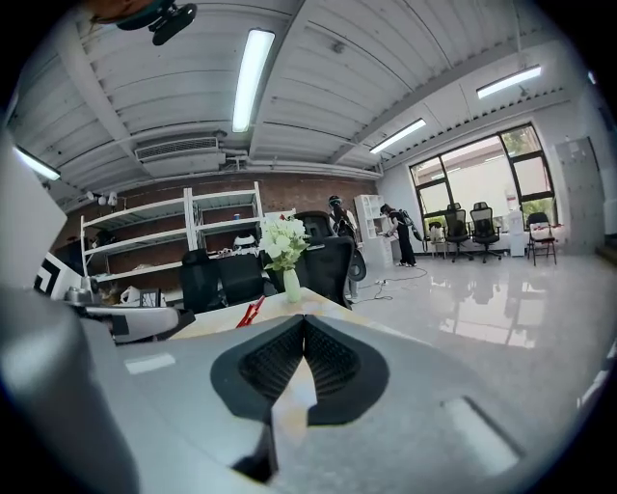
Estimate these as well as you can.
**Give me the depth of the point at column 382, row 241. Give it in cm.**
Somewhere near 302.9 cm.

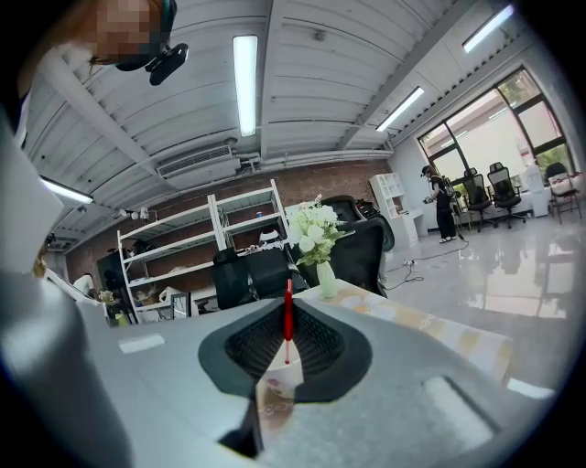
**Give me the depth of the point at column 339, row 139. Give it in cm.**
Somewhere near 277.6 cm.

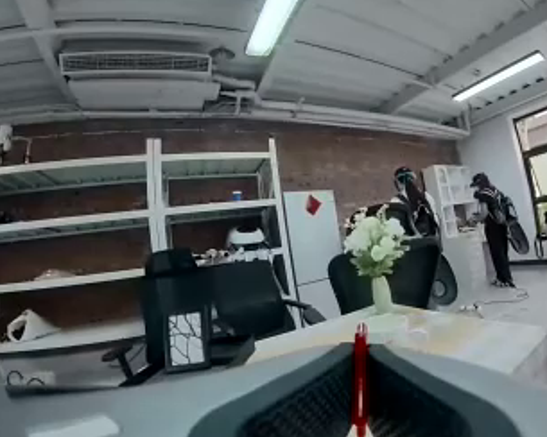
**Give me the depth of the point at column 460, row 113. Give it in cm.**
Somewhere near 370.9 cm.

